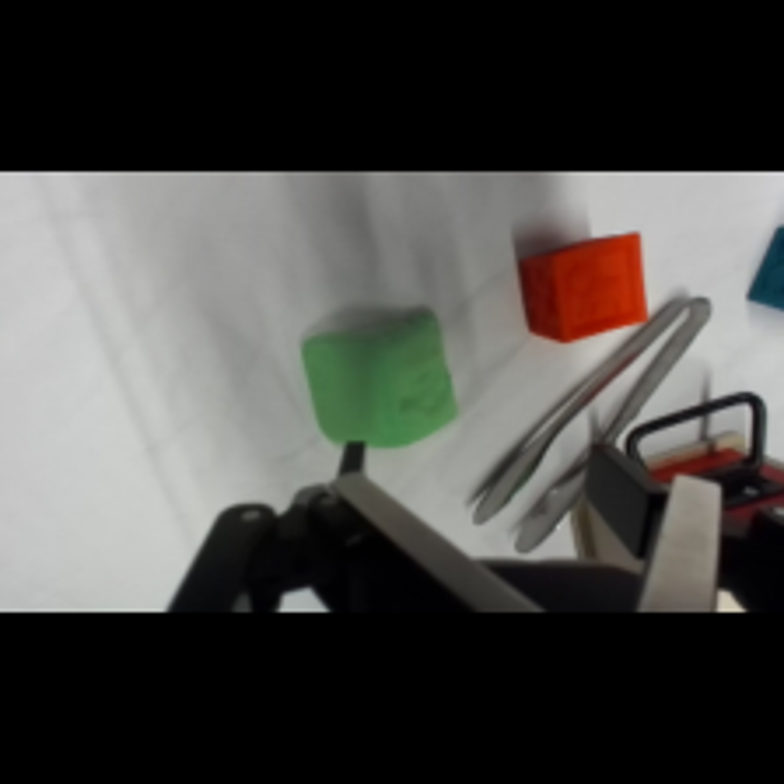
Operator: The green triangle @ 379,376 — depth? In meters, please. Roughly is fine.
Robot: 0.26
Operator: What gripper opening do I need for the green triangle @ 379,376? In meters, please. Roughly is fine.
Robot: 0.09
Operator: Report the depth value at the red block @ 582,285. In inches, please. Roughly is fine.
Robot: 10
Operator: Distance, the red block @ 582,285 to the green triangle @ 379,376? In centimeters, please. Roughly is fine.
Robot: 14
